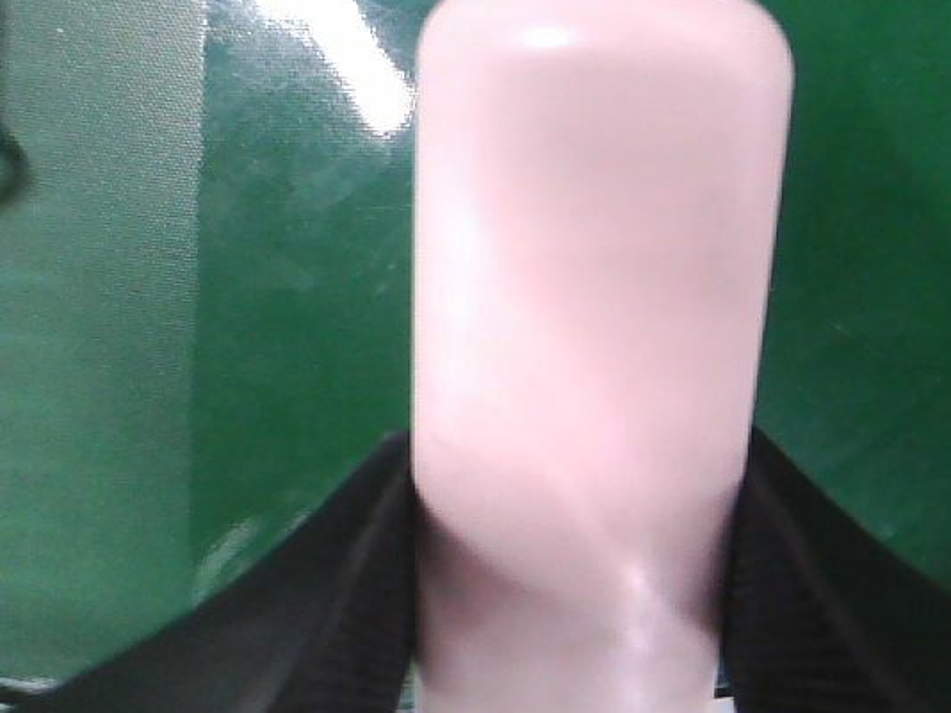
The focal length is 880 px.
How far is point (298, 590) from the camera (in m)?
0.085
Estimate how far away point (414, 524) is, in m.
0.110
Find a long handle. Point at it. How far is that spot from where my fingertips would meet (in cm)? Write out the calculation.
Where the fingertips would meet: pixel (567, 492), depth ≈ 12.0 cm
Long handle: pixel (599, 150), depth ≈ 9.2 cm
Forward = object depth − fingertip depth = 9.2 − 12.0 = -2.8 cm
Right of the fingertips ≈ 0.3 cm
Down from the fingertips ≈ -4.3 cm
Distance = √(forward² + right² + down²) = √((-2.8)² + 0.3² + (-4.3)²) = 5.1 cm
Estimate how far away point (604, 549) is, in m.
0.086
